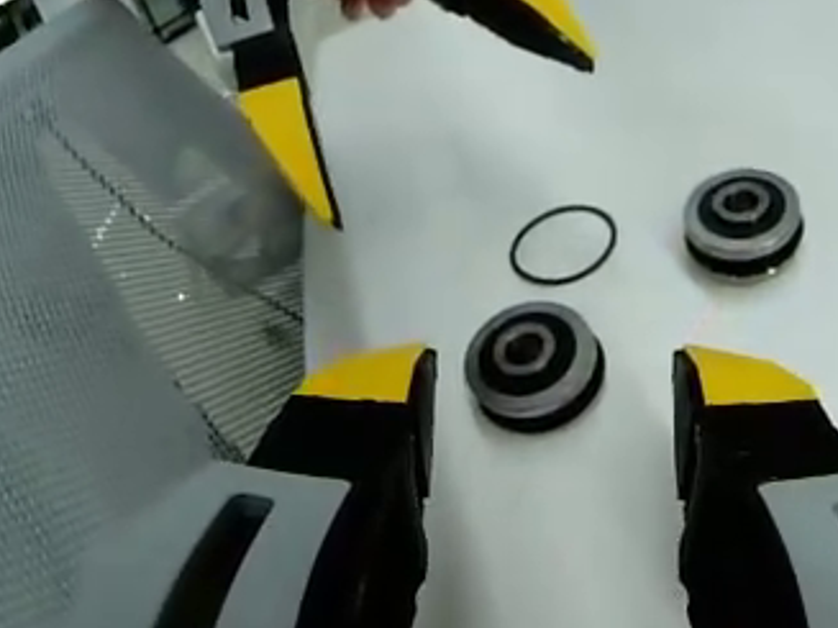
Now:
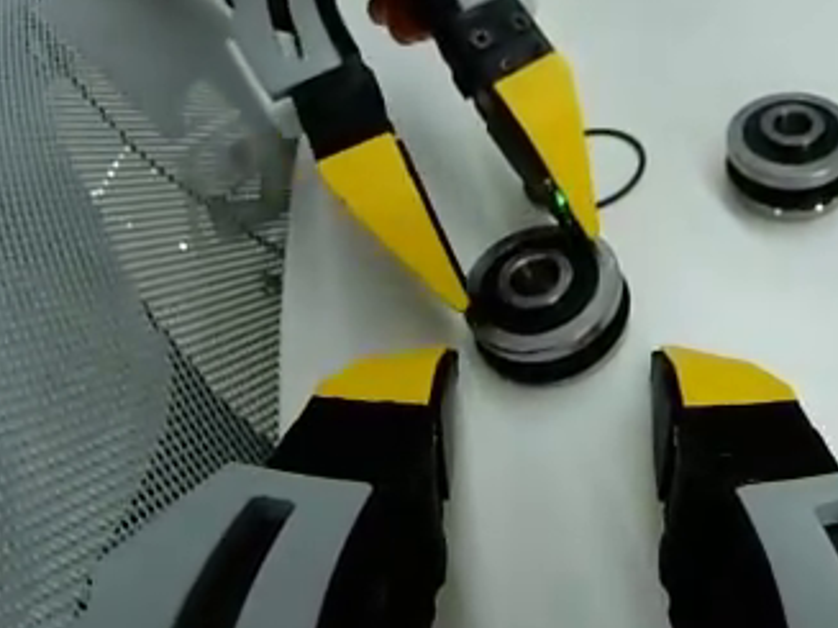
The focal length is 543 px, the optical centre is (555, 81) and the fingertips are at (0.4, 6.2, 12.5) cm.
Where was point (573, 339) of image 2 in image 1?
[558, 397]
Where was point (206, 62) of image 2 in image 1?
[196, 133]
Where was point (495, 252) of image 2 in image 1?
[490, 327]
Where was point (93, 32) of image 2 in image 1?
[95, 114]
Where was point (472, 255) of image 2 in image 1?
[469, 328]
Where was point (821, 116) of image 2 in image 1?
[767, 192]
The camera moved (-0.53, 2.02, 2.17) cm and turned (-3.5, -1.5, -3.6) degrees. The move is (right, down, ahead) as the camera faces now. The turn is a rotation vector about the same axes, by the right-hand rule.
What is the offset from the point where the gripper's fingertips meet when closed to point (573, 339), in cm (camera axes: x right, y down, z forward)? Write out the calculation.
In image 1: (558, 397)
Lens distortion: too large to triangulate
Depth by eye ≈ 11.5 cm
Right of the camera ≈ 0.4 cm
Down from the camera ≈ 5.9 cm
From the fingertips = (right, down, depth) − fingertips = (0.4, 5.9, 11.5) − (0.4, 6.2, 12.5) = (0.0, -0.3, -1.0) cm
If I closed now, would that point be between the fingertips? yes
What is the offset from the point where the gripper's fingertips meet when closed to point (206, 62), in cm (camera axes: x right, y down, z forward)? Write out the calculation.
In image 1: (196, 133)
Lens distortion: too large to triangulate
Depth by eye ≈ 25.6 cm
Right of the camera ≈ -19.3 cm
Down from the camera ≈ -1.0 cm
From the fingertips = (right, down, depth) − fingertips = (-19.3, -1.0, 25.6) − (0.4, 6.2, 12.5) = (-19.7, -7.2, 13.1) cm
If I closed now, would that point be between the fingertips? no
